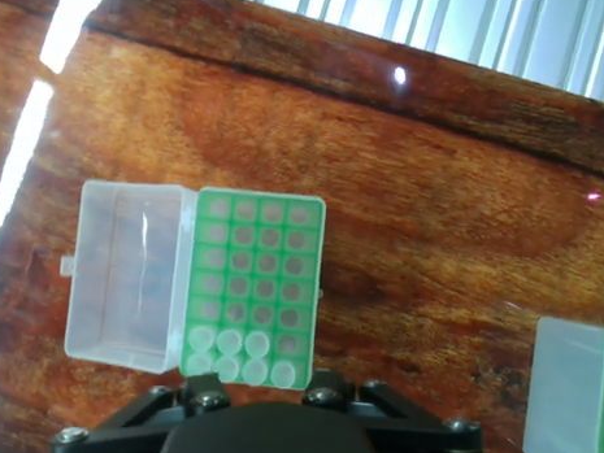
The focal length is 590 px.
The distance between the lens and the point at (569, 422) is 16.8 in.
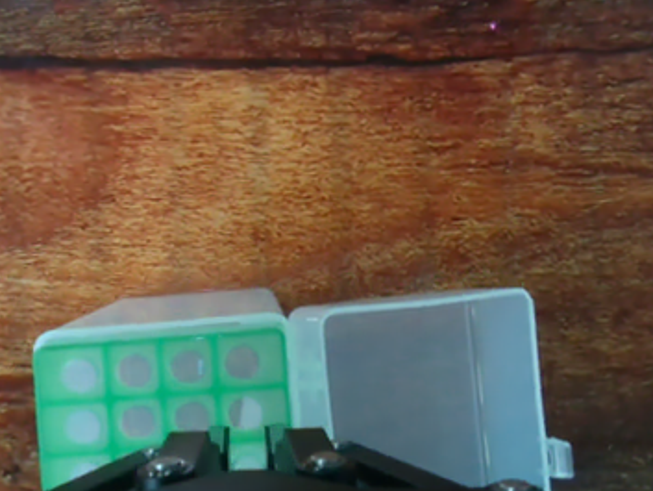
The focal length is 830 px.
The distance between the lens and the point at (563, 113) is 16.4 in.
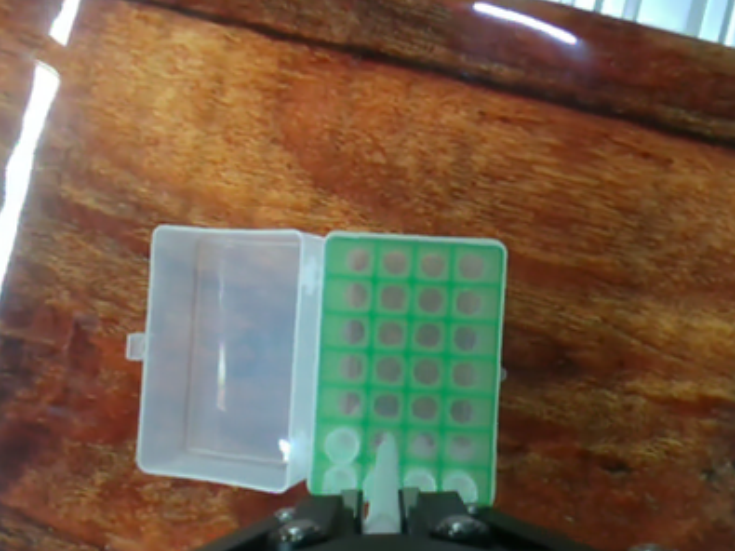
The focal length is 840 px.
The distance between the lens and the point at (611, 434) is 20.4 in.
